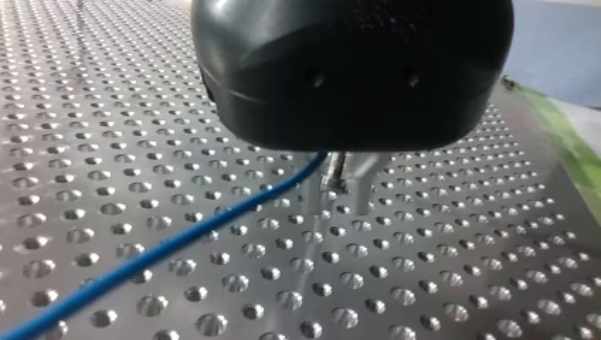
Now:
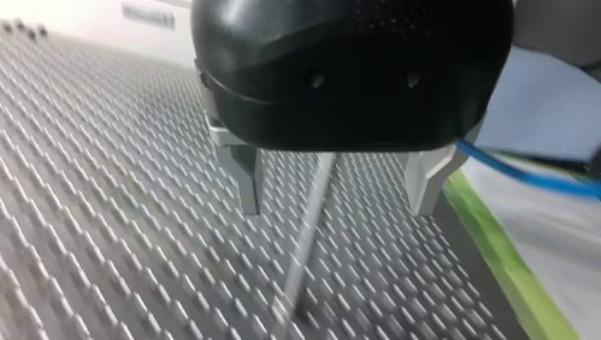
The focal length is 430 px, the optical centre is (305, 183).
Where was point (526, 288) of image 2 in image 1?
out of view
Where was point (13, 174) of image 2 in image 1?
[104, 70]
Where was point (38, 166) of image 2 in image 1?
[127, 67]
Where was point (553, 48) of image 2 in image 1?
out of view
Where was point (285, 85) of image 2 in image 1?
on the gripper
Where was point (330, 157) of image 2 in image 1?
hidden
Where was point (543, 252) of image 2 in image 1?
out of view
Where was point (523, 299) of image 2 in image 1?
out of view
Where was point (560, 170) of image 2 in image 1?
out of view
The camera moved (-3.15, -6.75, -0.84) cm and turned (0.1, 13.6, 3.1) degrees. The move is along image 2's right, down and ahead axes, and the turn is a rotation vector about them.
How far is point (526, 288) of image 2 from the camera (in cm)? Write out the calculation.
Same point in image 1: out of view, so can't triangulate
Depth ≈ 32.4 cm
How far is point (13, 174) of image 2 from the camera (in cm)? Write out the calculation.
Same point in image 1: (104, 70)
Lens distortion: small
Corrected for the turn = (104, 70) rotated by (-0.1, -13.6, -3.1) degrees = (-46, 68)
Shift in y = 68 - 174 = -106 px
Pixels from centre = 68 - 183 = -115 px
Depth = (focal length * move down - pixels from centre * move ahead) / shift = (430 * (-6.75) - (-115) * (-0.84)) / (-106) = (-2902.5 - 96.6) / (-106) = -2999.1 / (-106) = 28.3 cm
